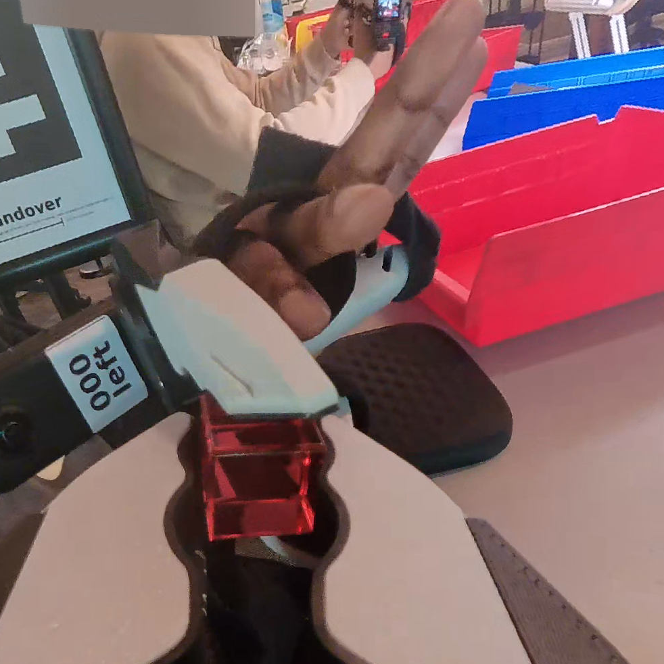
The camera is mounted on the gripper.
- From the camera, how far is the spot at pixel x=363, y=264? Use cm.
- 20.9 cm
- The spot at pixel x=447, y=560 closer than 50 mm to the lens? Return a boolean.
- False
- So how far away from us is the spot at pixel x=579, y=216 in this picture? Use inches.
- 18.0 in
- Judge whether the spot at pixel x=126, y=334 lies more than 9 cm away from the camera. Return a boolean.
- True
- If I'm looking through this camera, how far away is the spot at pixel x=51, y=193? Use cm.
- 54.4 cm
